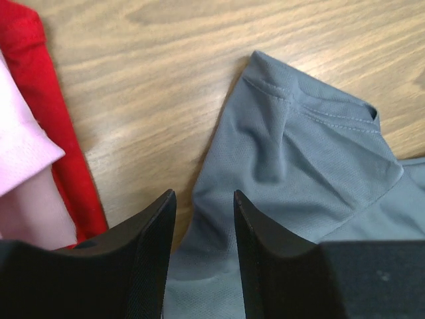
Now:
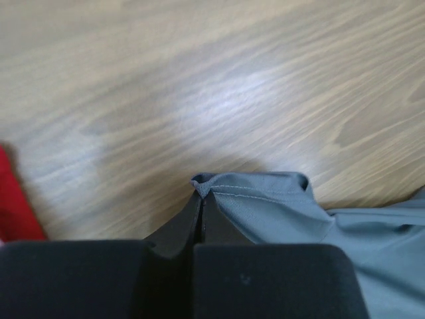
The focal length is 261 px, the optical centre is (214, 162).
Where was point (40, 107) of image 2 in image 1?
out of view
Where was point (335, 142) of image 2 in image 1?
[414, 82]
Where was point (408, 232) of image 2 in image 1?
out of view
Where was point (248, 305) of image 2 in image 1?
on the gripper
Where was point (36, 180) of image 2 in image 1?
[72, 66]
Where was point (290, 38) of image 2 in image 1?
out of view
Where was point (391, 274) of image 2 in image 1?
out of view
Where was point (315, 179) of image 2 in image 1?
[386, 123]
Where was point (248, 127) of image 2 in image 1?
[316, 45]
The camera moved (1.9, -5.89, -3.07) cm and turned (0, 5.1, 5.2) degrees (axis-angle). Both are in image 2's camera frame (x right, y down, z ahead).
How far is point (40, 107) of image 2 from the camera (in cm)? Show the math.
Match in image 1: out of view, so can't triangulate
Estimated depth ≈ 16.8 cm
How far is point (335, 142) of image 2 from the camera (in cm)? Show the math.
Match in image 1: (414, 82)
Lens distortion: small
Corrected for the turn = (414, 82) rotated by (0, -5.1, -5.2) degrees = (372, 71)
Parallax in y = 71 − 142 = -71 px
Pixels from centre = 71 − 162 = -91 px
Depth = (focal length × move down − pixels from centre × move ahead) ÷ parallax = (261 × (-5.89) − (-91) × (-3.07)) ÷ (-71) = (-1537.29 − 279.37) ÷ (-71) = -1816.66 ÷ (-71) = 25.6 cm
